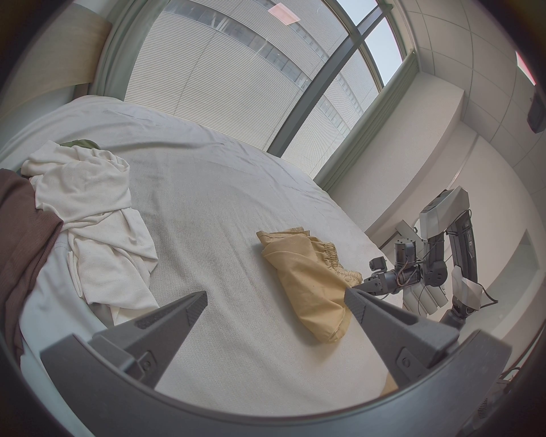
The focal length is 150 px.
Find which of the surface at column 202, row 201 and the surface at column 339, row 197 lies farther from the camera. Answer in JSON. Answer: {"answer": "surface at column 339, row 197"}
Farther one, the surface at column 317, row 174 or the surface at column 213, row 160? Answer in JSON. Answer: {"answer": "surface at column 317, row 174"}
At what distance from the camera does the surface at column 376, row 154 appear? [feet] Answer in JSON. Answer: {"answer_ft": 5.3}
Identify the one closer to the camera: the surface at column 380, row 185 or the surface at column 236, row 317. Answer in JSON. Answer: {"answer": "surface at column 236, row 317"}
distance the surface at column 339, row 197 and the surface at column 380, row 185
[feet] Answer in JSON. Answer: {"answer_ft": 1.9}
